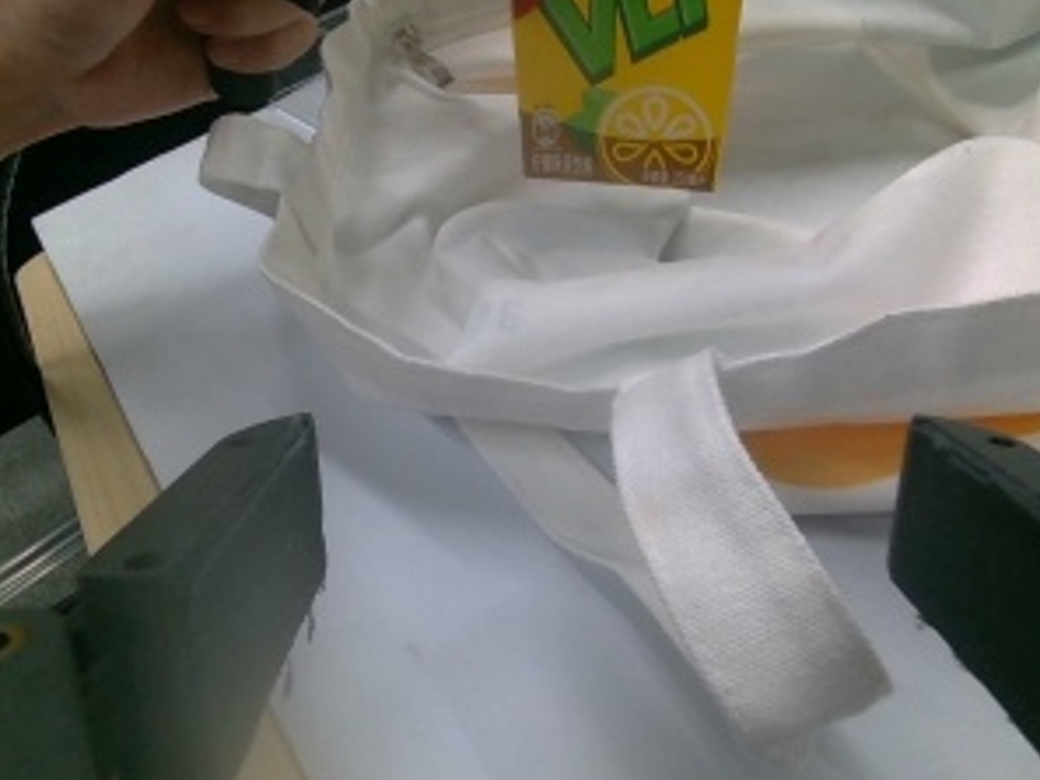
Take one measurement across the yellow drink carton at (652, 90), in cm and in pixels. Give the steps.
True size ~ 6.2 cm
Edges: (520, 90), (730, 90)
Size in pixels = 730 - 520 = 210 px
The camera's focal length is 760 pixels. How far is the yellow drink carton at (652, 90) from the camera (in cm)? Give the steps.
Depth = focal length * true size / size in pixels = 760 * 6.2 / 210 = 22.4 cm
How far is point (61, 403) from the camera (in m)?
0.339
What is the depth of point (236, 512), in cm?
7.8
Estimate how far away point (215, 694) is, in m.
0.072
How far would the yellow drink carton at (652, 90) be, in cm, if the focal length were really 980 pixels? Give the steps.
Depth = focal length * true size / size in pixels = 980 * 6.2 / 210 = 28.9 cm
